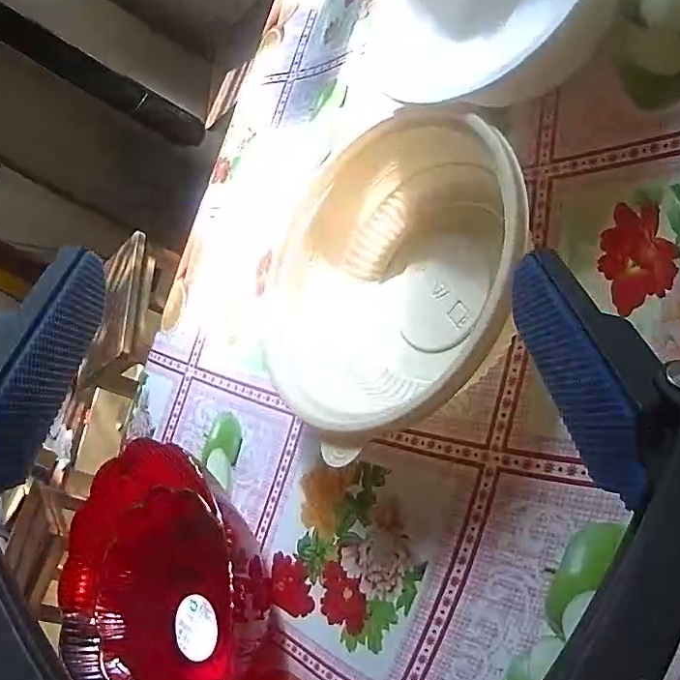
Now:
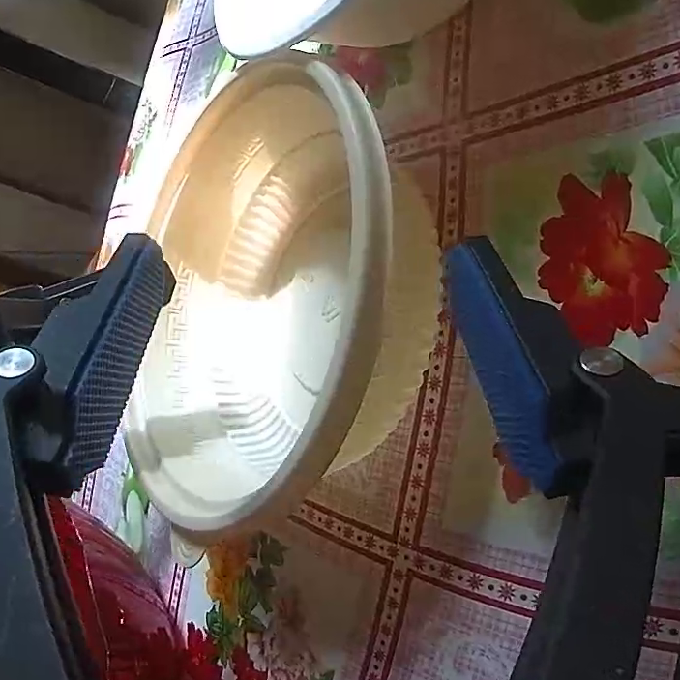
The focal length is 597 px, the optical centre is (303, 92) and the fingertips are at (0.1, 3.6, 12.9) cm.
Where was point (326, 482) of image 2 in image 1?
[431, 416]
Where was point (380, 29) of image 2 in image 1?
[506, 98]
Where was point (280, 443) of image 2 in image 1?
[392, 386]
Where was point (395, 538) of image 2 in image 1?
[487, 446]
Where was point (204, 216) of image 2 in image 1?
[338, 217]
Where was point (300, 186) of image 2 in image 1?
[416, 201]
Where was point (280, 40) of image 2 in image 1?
[446, 97]
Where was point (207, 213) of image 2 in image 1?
[340, 215]
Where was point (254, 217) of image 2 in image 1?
[376, 221]
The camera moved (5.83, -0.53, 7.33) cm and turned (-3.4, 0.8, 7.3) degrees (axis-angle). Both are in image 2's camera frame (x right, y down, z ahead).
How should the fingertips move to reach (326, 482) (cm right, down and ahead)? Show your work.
In image 1: (431, 416)
Lens distortion: too large to triangulate
Estimated depth ≈ 15.2 cm
Right of the camera ≈ 0.7 cm
Down from the camera ≈ 11.8 cm
Offset = (right, down, depth) − fingertips = (0.7, 11.8, 15.2) − (0.1, 3.6, 12.9) = (0.6, 8.2, 2.3) cm
Between the fingers? no
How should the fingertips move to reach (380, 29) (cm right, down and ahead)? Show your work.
In image 1: (506, 98)
Lens distortion: too large to triangulate
Estimated depth ≈ 15.4 cm
Right of the camera = (x − centre x) × depth ÷ focal length = (380 − 303) × 15.4 ÷ 597 = 2.0 cm
Down from the camera = (y − centre y) × depth ÷ focal length = (29 − 92) × 15.4 ÷ 597 = -1.6 cm
Offset = (right, down, depth) − fingertips = (2.0, -1.6, 15.4) − (0.1, 3.6, 12.9) = (1.9, -5.2, 2.5) cm
Between the fingers? no
